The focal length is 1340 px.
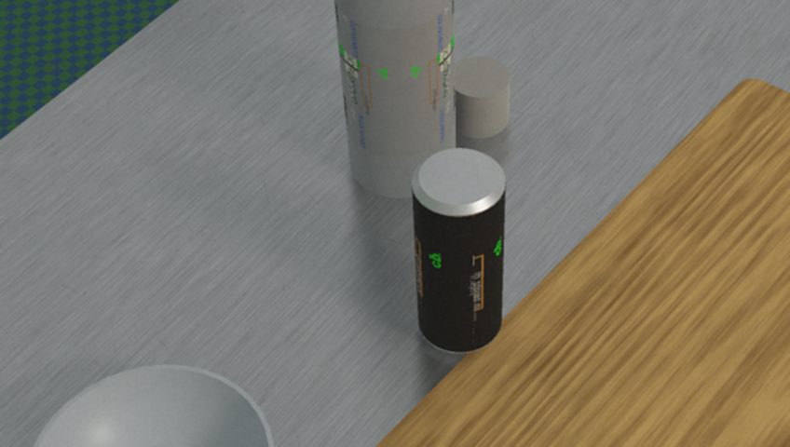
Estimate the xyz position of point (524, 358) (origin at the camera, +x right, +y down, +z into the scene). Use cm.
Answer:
(8.1, 8.4, 83.3)

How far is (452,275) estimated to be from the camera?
0.778m

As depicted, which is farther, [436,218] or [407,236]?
[407,236]

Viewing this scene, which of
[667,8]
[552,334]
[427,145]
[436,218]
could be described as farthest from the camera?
[667,8]

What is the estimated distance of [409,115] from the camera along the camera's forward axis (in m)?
0.874

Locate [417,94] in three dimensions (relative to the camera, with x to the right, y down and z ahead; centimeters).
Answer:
(1.5, -8.3, 86.4)

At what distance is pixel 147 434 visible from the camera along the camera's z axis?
0.797 m

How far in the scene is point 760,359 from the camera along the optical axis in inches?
32.45

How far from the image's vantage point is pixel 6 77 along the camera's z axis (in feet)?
7.612

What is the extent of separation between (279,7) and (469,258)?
1.290 feet

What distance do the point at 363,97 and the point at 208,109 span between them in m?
0.177

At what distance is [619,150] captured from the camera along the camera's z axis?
37.57 inches

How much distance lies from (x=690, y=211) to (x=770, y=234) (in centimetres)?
5.5

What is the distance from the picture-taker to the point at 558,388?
2.677 feet

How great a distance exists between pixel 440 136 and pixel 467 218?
0.171m

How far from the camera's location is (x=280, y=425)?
0.808 m

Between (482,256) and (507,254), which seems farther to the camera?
(507,254)
